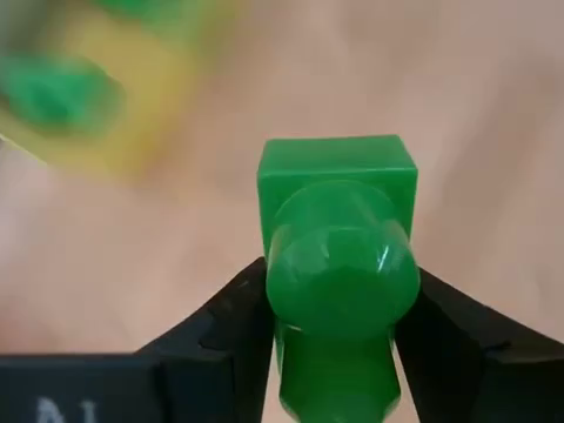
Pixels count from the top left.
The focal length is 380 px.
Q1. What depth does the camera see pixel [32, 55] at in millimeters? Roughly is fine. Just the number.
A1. 278

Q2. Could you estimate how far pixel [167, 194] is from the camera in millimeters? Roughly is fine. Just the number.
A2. 260

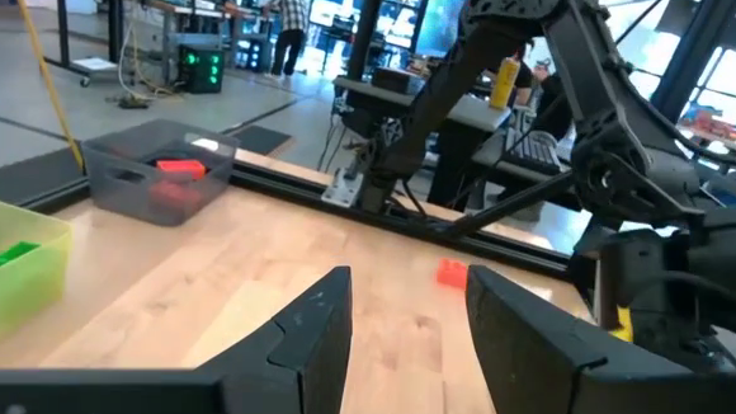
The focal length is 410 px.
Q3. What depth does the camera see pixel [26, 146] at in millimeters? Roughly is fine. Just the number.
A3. 2571

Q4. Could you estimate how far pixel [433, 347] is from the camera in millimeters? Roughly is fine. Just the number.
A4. 448

